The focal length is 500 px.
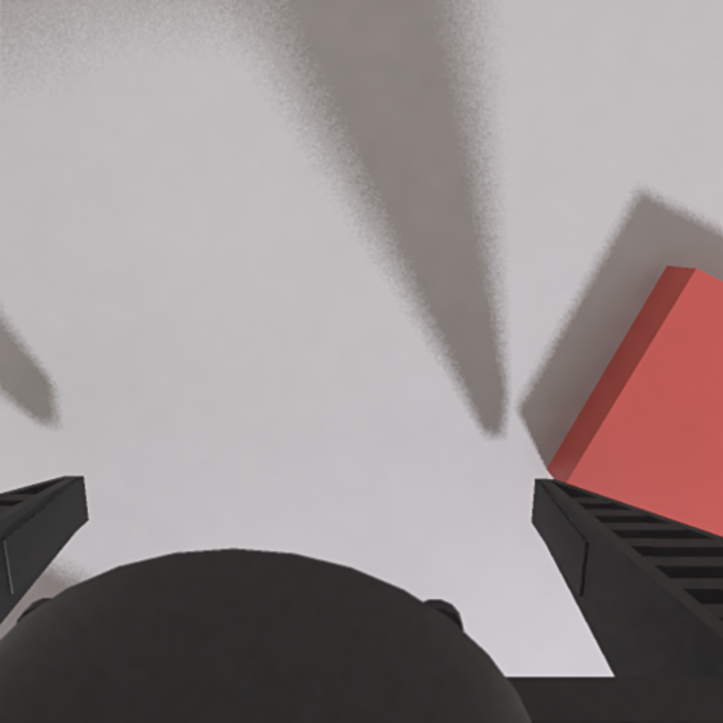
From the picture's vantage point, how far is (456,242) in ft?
0.347

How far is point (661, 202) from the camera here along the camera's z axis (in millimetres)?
104

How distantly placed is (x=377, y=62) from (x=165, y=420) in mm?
88

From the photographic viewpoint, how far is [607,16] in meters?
0.096

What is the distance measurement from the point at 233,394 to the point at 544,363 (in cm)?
7.0

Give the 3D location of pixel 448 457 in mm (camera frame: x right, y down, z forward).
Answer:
(20, 23, 118)

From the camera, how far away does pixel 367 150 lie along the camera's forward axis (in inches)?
4.00

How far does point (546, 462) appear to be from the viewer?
11.8 cm

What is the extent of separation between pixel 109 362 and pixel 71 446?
23 millimetres

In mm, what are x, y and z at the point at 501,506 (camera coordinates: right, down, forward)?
(34, 35, 121)

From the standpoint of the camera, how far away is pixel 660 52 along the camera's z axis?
97mm

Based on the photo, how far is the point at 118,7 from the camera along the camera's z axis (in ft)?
0.314

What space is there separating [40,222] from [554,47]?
0.110 m

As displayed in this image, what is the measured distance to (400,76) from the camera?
0.323 ft
